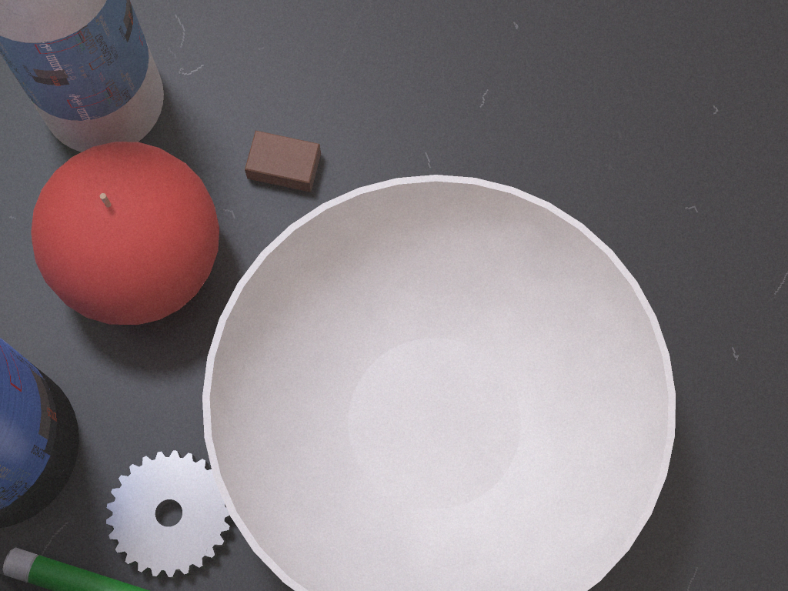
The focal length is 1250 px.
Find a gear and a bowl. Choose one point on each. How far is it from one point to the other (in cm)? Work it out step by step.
Gear: pixel (147, 505), depth ≈ 55.1 cm
Bowl: pixel (439, 395), depth ≈ 57.1 cm
Difference in the image plane ≈ 13.7 cm
Depth difference = 57.1 - 55.1 = 2.0 cm
Total distance = √(difference in the image plane² + depth difference²) = √(13.7² + 2.0²) = 13.8 cm
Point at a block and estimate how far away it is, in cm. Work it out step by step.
Pixel: (282, 161)
Opposite edges: (248, 153), (316, 168)
Size in the image = √((316 - 248)² + (168 - 153)²) = 70 px
Actual size ≈ 3.3 cm
Depth = focal length · actual size / size in the image = 1250 · 3.3 / 70 = 58.9 cm
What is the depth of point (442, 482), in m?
0.56
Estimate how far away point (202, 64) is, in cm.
62.1
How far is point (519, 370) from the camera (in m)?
0.57
